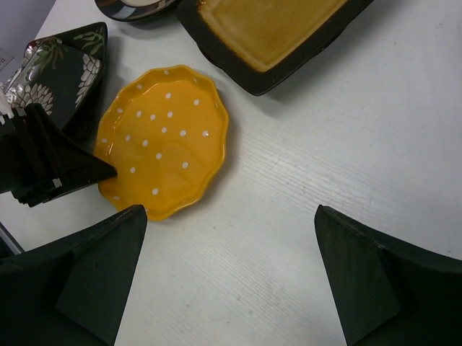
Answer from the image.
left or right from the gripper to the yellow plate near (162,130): left
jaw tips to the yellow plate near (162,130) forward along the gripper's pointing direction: 19.2 centimeters
